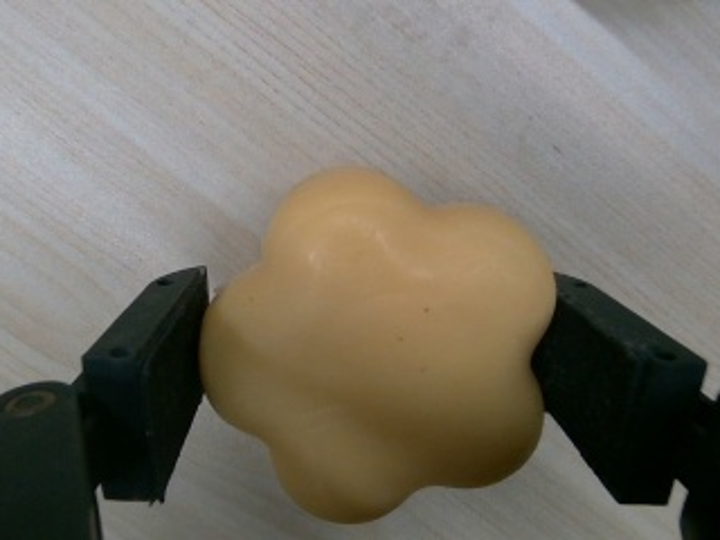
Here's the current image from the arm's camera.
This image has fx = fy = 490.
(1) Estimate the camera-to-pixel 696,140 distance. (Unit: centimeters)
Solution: 12.8 cm.
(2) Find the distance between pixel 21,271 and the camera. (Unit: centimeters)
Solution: 12.3 cm.
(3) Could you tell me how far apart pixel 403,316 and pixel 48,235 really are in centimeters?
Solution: 10.0 cm.
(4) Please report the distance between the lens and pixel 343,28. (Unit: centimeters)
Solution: 11.9 cm.
